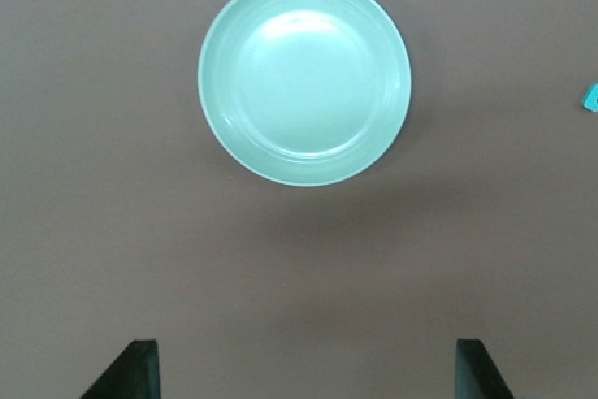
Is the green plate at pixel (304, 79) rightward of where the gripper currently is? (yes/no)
no
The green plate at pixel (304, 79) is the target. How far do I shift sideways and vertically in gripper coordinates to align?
2.4 cm to the left; 11.1 cm up
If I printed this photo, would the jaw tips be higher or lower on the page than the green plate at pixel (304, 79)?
lower
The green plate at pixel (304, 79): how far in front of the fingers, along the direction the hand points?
32.7 cm
